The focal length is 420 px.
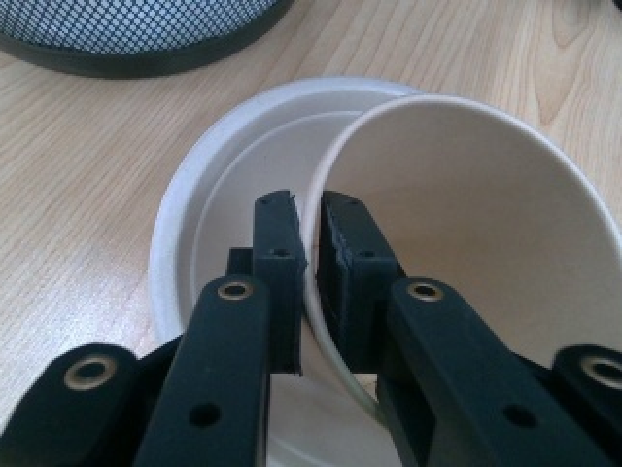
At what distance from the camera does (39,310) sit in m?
0.141

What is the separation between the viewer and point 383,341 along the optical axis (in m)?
0.085

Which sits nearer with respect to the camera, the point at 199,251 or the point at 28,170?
the point at 199,251

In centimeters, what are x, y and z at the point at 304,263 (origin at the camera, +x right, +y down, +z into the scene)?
(-0.2, 0.6, 8.6)

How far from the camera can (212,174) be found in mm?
129

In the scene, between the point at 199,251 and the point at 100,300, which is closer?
the point at 199,251

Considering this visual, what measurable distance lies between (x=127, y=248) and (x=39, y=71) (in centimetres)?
8.9

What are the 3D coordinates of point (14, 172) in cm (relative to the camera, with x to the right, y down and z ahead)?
(-11.5, -2.4, 15.4)

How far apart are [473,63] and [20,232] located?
22.5 cm

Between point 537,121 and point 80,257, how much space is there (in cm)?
22.1

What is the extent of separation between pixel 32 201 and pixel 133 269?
0.155ft

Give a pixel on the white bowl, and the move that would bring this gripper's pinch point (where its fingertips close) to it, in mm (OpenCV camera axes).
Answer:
(207, 185), offset (-33, -17, 16)

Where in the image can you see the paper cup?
(488,224)

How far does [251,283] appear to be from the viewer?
0.078 meters

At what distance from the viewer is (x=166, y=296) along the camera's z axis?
110mm

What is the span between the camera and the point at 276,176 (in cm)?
15.0

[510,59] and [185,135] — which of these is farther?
[510,59]

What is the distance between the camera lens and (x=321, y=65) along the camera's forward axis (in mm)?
204

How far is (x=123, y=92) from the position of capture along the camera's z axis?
0.176 m
